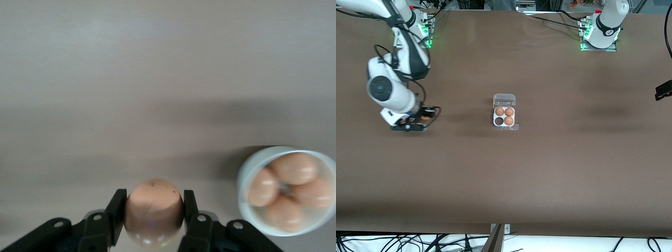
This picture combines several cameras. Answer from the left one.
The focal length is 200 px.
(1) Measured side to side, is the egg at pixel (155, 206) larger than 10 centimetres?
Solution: No.
